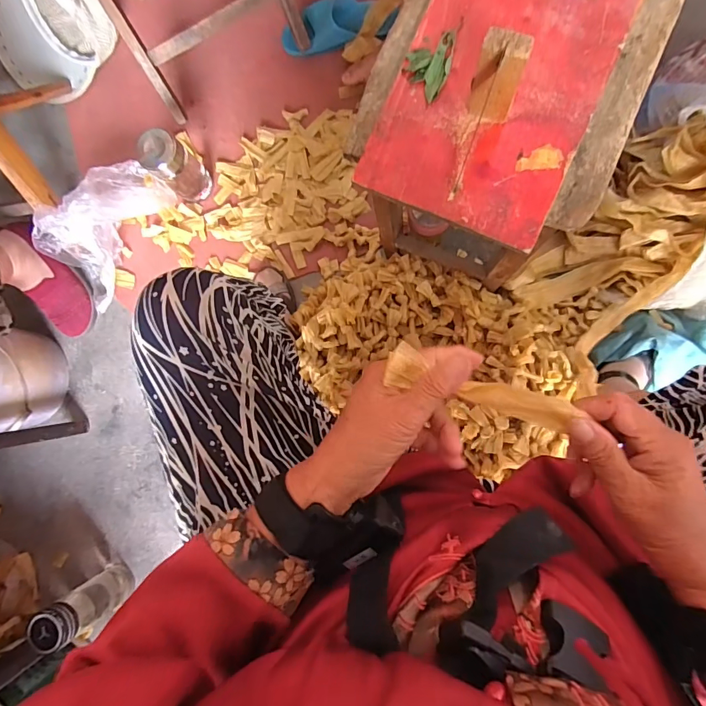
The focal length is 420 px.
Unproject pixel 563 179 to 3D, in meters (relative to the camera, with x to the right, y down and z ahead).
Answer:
(0.180, -0.148, 0.359)

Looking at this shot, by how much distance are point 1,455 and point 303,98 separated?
0.946 metres

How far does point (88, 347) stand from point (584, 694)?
958mm

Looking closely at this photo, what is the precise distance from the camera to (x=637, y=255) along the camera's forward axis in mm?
694

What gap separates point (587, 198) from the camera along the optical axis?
1.174ft

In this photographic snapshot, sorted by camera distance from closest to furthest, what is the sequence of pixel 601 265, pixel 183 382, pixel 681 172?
pixel 183 382, pixel 681 172, pixel 601 265

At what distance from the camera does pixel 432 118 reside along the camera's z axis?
368 millimetres

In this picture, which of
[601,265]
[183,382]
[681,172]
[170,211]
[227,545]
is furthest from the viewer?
[170,211]

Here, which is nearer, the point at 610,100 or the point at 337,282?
the point at 610,100

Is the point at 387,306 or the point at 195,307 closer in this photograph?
the point at 195,307

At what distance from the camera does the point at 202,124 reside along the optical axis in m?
0.876

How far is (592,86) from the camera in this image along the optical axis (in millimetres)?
349

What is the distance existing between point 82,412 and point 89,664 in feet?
2.450

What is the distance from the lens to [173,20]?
92.8cm

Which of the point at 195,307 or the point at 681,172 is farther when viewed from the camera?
the point at 681,172

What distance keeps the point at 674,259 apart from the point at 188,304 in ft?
2.373

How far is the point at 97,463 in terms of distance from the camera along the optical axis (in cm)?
85.5

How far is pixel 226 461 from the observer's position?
354mm

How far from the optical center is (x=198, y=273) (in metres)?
0.376

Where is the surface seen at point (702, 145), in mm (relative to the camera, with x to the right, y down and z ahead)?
(518, -307, 622)

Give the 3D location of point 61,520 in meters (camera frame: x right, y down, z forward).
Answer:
(-0.594, 0.342, 0.856)

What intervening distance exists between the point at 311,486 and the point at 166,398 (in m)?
0.162

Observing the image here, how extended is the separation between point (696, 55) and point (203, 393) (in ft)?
2.815
